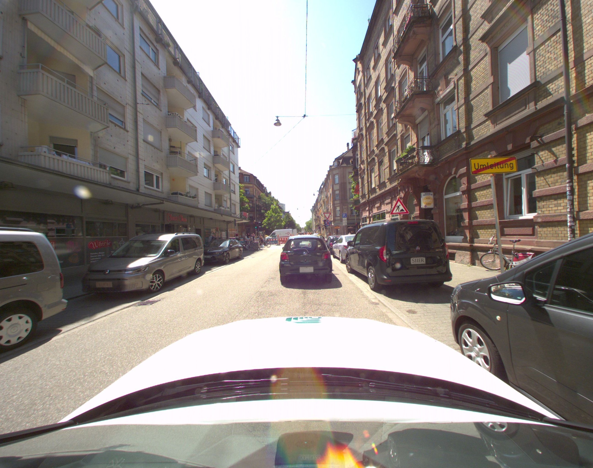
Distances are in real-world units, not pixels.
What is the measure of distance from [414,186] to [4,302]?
1487 centimetres

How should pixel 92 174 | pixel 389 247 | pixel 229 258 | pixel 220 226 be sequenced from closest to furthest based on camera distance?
pixel 389 247, pixel 92 174, pixel 229 258, pixel 220 226

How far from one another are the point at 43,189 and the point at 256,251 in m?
15.8

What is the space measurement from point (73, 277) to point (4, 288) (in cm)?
97

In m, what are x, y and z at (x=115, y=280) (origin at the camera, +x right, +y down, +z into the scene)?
(-5.29, 1.34, 6.36)

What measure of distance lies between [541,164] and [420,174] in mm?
5252

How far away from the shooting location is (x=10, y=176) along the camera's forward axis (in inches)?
264

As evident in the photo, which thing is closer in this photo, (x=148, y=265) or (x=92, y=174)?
(x=148, y=265)

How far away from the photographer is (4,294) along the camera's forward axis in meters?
3.26

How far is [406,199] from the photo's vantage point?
1484 centimetres

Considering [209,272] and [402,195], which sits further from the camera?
[402,195]

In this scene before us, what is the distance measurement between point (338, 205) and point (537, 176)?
139ft

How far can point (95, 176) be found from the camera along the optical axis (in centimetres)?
903

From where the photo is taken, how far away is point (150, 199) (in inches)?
457

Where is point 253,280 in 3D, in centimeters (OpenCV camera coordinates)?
(-164, 163, 765)

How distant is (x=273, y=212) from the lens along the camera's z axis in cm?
5475

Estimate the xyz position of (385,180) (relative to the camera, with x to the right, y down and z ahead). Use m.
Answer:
(6.57, -3.98, 17.17)

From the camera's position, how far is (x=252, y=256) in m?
18.2

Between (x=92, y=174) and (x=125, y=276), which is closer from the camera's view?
(x=125, y=276)

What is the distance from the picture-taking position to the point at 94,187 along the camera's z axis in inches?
341

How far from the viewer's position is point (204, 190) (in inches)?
834

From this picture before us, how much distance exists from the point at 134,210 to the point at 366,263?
43.6ft

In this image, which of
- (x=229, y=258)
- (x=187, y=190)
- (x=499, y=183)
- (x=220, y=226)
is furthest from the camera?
(x=220, y=226)
